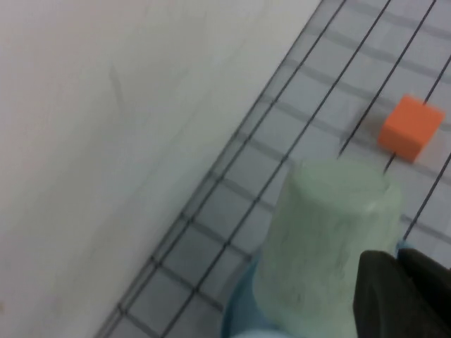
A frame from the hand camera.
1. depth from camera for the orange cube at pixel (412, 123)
From where the picture was taken, the orange cube at pixel (412, 123) is about 36.6 centimeters away.
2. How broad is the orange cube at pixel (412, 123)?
The true width of the orange cube at pixel (412, 123) is 3.8 centimeters.
